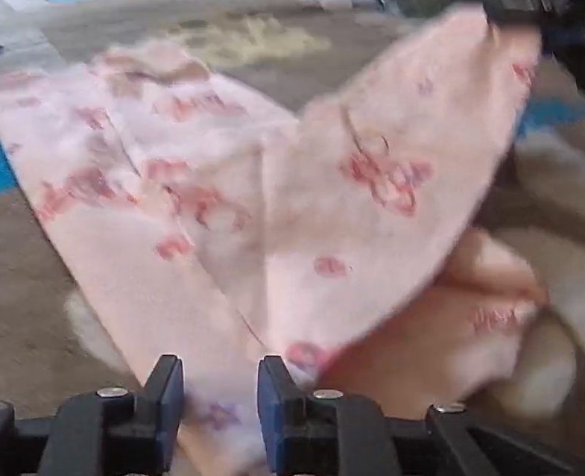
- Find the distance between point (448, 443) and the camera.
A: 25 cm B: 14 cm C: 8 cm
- C
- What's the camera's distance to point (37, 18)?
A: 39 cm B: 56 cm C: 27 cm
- B
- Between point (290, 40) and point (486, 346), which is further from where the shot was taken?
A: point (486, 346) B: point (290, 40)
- B
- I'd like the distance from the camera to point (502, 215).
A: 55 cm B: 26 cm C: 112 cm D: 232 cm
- B
